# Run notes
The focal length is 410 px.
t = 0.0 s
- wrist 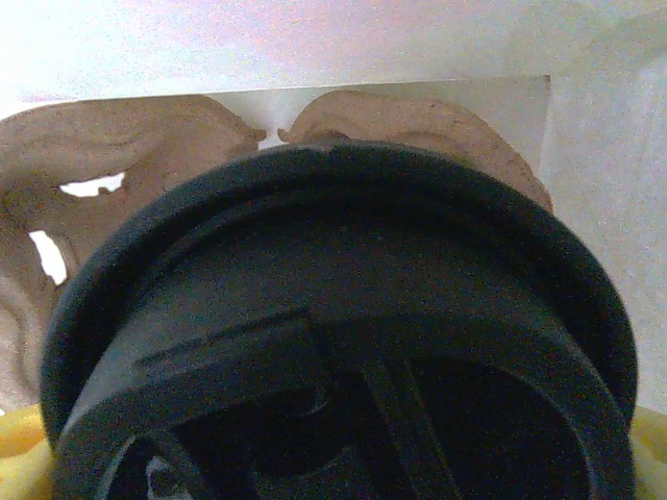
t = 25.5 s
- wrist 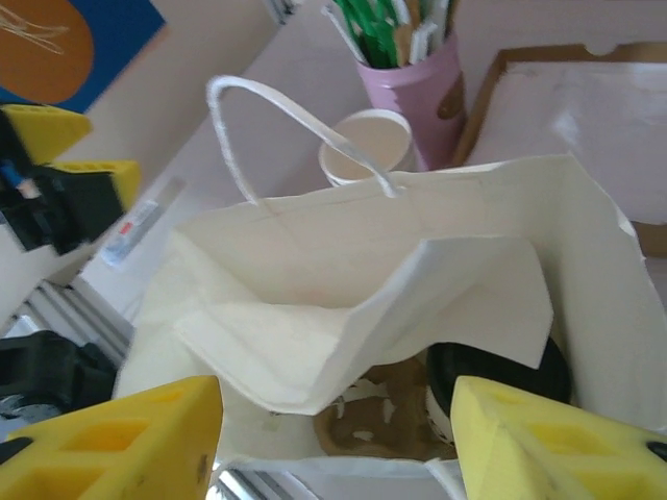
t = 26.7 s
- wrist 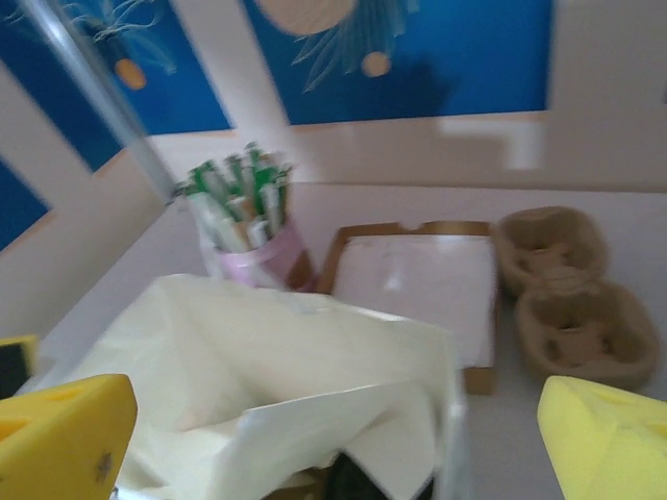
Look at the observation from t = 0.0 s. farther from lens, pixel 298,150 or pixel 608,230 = pixel 608,230
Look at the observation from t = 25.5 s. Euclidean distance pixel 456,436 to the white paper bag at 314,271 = 6.5 inches
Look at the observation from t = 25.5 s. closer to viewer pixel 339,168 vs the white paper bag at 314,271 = the white paper bag at 314,271
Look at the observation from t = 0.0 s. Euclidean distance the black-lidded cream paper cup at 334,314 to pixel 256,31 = 5.3 inches
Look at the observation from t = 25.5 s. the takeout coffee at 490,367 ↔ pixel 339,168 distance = 8.6 inches
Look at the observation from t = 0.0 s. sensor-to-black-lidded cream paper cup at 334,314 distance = 1.8 inches
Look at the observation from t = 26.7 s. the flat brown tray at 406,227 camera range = 22.6 inches
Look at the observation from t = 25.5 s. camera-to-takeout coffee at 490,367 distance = 9.6 inches
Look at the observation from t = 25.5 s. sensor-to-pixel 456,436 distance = 3.6 inches
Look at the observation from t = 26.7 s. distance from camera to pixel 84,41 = 30.1 inches
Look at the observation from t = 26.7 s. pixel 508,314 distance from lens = 19.1 inches
